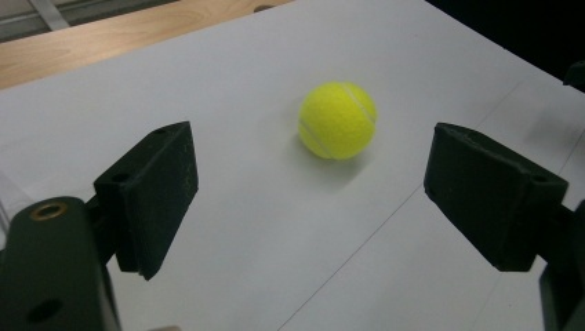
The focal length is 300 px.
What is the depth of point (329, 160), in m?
0.275
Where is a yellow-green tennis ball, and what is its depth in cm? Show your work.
Pixel: (338, 115)
Edge pixels: (298, 116), (374, 124)
Size in pixels = √((374 - 298)² + (124 - 116)²) = 76 px
Physical size ≈ 6.2 cm
Depth = focal length · physical size / size in pixels = 300 · 6.2 / 76 = 24.5 cm
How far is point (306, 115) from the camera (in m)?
0.245
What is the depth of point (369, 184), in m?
0.269
